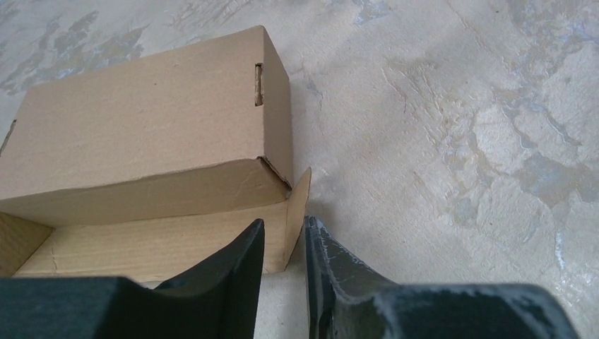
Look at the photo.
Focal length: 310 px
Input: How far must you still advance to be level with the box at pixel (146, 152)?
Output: 4 cm
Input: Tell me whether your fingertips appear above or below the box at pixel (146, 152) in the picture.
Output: below
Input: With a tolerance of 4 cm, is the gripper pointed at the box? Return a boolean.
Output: false
